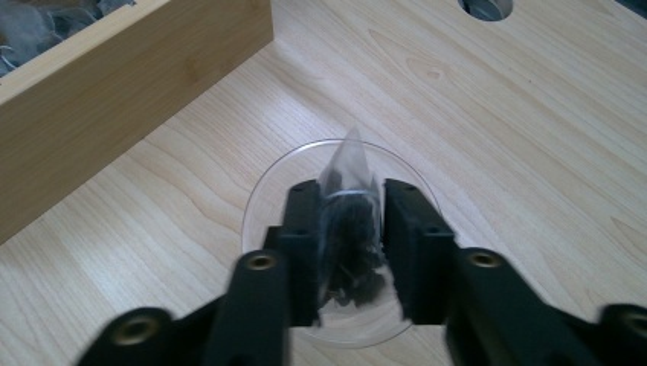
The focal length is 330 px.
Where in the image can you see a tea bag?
[350,229]

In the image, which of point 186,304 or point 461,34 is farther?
point 461,34

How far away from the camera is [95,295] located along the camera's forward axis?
0.604ft

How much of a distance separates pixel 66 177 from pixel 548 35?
36.9cm

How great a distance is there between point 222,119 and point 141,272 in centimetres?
10.8

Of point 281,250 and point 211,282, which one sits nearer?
point 281,250

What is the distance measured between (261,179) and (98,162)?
10.0 centimetres

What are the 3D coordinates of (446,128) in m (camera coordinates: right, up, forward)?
(0.088, 0.039, 0.237)

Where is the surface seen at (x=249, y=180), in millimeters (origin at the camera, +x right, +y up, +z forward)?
(-47, 1, 213)

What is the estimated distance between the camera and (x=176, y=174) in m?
0.211

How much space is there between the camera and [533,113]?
0.247 meters

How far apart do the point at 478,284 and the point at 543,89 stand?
257mm

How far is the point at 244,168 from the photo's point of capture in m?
0.216

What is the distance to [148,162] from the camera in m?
0.213

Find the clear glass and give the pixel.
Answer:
(267, 199)

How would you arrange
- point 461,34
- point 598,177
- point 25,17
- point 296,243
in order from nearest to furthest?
1. point 296,243
2. point 25,17
3. point 598,177
4. point 461,34

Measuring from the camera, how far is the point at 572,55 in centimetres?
26.9

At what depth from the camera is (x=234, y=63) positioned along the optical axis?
0.237 metres

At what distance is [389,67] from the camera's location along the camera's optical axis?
253 millimetres
